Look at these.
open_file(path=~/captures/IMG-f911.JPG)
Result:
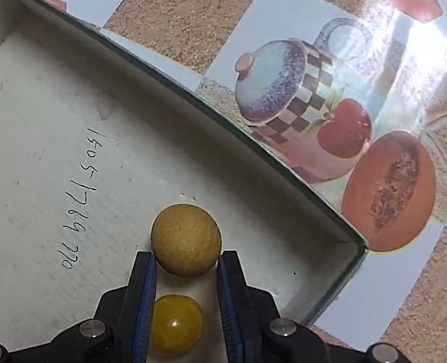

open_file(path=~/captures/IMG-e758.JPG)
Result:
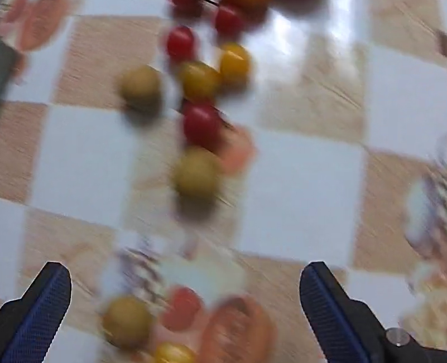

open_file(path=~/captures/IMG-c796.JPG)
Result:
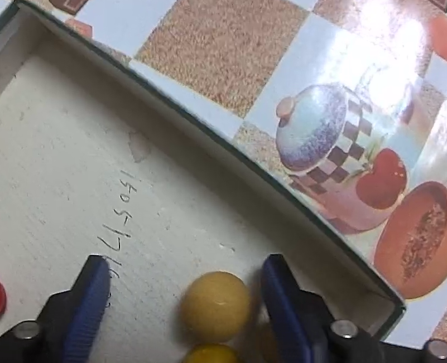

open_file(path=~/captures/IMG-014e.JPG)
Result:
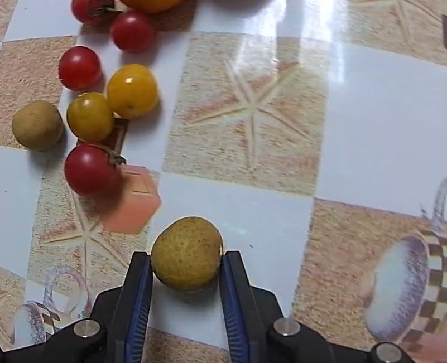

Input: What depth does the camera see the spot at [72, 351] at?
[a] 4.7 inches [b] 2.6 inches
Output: b
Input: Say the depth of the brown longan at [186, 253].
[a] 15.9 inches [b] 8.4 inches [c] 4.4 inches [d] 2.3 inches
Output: c
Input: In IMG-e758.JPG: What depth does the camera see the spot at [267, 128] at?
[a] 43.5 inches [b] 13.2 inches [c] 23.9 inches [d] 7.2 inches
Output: d
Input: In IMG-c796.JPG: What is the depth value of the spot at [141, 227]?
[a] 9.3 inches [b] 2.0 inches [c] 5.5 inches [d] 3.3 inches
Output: c
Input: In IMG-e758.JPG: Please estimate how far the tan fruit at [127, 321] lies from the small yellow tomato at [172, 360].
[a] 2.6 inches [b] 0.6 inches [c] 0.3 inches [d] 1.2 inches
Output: d
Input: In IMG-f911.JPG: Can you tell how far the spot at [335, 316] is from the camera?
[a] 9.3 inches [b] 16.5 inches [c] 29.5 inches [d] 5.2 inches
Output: d
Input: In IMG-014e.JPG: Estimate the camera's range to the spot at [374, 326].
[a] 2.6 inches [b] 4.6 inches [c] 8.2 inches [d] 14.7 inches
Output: b
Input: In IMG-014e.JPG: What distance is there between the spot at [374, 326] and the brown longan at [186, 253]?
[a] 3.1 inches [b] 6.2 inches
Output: a
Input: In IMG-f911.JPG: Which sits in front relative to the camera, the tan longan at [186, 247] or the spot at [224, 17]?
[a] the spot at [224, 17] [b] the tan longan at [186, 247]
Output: b
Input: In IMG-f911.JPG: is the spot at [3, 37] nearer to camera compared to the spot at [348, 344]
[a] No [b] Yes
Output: a
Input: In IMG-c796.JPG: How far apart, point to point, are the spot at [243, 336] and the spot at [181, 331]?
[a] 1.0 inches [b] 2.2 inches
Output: a
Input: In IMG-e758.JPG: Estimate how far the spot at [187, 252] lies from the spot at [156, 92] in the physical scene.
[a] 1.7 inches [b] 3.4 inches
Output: b
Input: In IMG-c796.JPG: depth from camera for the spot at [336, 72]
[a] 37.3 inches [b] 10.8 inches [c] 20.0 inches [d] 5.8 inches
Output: d
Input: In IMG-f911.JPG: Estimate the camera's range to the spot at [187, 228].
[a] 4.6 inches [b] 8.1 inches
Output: a
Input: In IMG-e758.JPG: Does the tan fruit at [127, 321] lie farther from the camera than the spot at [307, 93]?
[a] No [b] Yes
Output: a
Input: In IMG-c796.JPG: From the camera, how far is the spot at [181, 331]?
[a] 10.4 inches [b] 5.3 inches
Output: b
